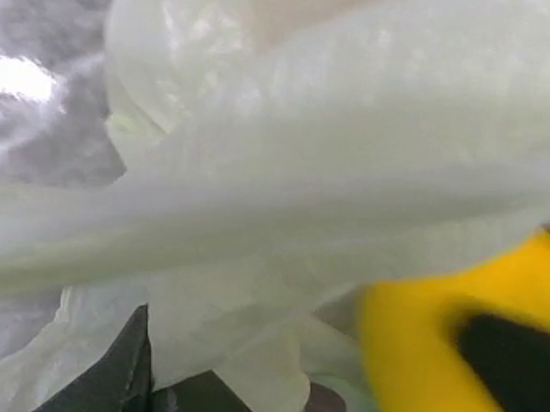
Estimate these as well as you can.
Based on this photo, what's the distance between the spot at pixel (x=206, y=27) and the spot at pixel (x=58, y=219)? Measure in m.
Approximately 0.083 m.
Out of the spot at pixel (x=150, y=327) and the spot at pixel (x=112, y=178), which one is the farther away?
The spot at pixel (x=112, y=178).
Find the distance between the spot at pixel (x=233, y=68) and the spot at pixel (x=105, y=398). Measure in m.
Approximately 0.157 m.
Could you estimate how far the spot at pixel (x=105, y=398) is from the camera? Measure in m.
Approximately 0.088 m.
what depth is the spot at pixel (x=206, y=27) at
Measure in m.
Approximately 0.225 m.
Determine whether the spot at pixel (x=485, y=350) or the spot at pixel (x=233, y=68) is closer to the camera.
The spot at pixel (x=485, y=350).
Depth estimate for the spot at pixel (x=58, y=219), please. Measure in m.
Approximately 0.208 m.
The spot at pixel (x=112, y=178) from the spot at pixel (x=485, y=350), distance? Measure in m.
Approximately 0.132 m.
